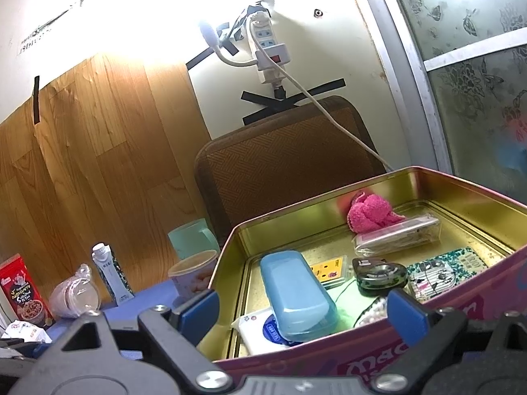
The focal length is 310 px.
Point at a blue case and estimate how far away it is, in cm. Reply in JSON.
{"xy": [304, 309], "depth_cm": 23.3}
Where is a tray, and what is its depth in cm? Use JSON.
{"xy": [508, 234], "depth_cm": 25.6}
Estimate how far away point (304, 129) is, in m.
0.580
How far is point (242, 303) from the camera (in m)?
0.349
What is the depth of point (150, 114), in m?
0.551
